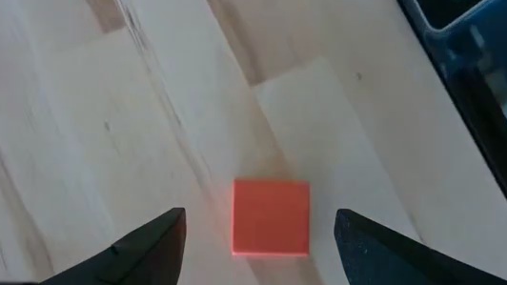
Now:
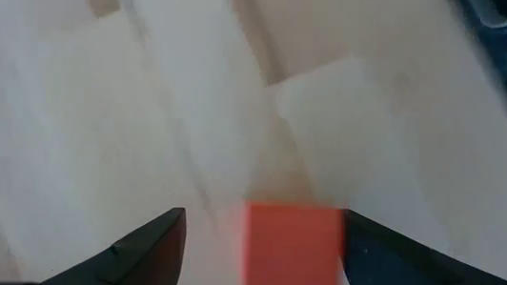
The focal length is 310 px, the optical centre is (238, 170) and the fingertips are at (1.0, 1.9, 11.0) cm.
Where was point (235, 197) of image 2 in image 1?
[224, 177]
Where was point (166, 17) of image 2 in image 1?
[163, 32]
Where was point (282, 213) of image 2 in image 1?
[260, 184]
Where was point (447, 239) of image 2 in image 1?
[403, 210]
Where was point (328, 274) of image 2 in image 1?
[302, 233]
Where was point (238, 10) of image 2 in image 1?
[223, 25]
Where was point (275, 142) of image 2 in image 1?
[257, 131]
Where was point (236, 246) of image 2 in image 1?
[227, 218]
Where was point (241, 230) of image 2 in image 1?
[230, 204]
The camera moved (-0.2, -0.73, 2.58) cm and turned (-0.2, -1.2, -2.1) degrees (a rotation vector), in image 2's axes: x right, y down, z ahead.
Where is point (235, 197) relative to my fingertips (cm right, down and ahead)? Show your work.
Match in image 1: (224, 177)
Lens distortion: small
Without the rotation = (224, 177) rotated by (0.2, 1.2, 2.1) degrees = (230, 176)
Shift in y = 176 - 197 = -21 px
Pixels from centre = 176 - 170 = 6 px
Depth = (focal length × move down - pixels from centre × move ahead) / shift = (310 × (-0.73) - 6 × 2.58) / (-21) = (-226.3 - 15.48) / (-21) = -241.78 / (-21) = 11.5 cm
Right of the camera = (x - centre x) × depth / focal length = (235 - 238) × 11.5 / 310 = -0.1 cm
Down from the camera = (y - centre y) × depth / focal length = (197 - 170) × 11.5 / 310 = 1.0 cm
Offset = (right, down, depth) - fingertips = (-0.1, 1.0, 11.5) - (1.0, 1.9, 11.0) = (-1.1, -0.9, 0.5) cm
Is that point where the fingertips would close? maybe
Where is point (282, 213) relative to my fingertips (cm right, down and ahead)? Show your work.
Match in image 1: (260, 184)
Lens distortion: small
Without the rotation = (260, 184) rotated by (0.2, 1.2, 2.1) degrees = (266, 184)
Shift in y = 184 - 213 = -29 px
Pixels from centre = 184 - 170 = 14 px
Depth = (focal length × move down - pixels from centre × move ahead) / shift = (310 × (-0.73) - 14 × 2.58) / (-29) = (-226.3 - 36.12) / (-29) = -262.42 / (-29) = 9.0 cm
Right of the camera = (x - centre x) × depth / focal length = (282 - 238) × 9.0 / 310 = 1.3 cm
Down from the camera = (y - centre y) × depth / focal length = (213 - 170) × 9.0 / 310 = 1.2 cm
Offset = (right, down, depth) - fingertips = (1.3, 1.2, 9.0) - (1.0, 1.9, 11.0) = (0.3, -0.7, -2.0) cm
Is that point where the fingertips would close? maybe
